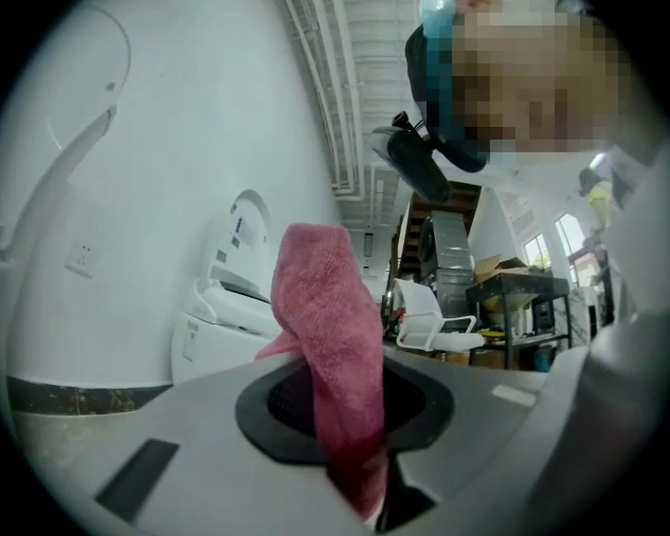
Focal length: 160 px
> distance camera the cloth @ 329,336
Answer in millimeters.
78
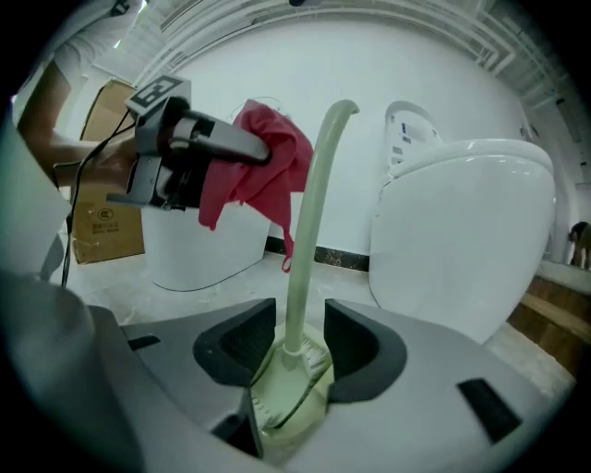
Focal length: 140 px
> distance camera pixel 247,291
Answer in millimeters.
402
